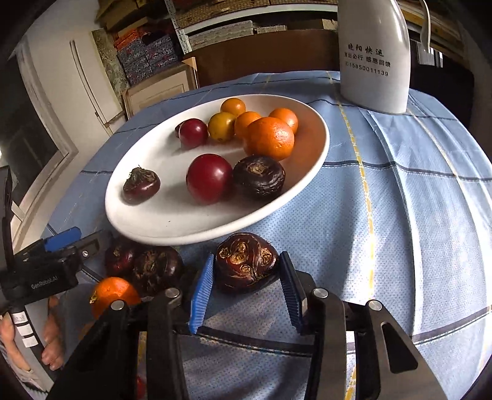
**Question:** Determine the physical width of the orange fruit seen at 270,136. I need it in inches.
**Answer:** 1.6 inches.

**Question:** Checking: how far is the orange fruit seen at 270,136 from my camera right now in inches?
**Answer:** 5.8 inches.

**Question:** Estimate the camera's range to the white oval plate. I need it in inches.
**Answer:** 6.4 inches.

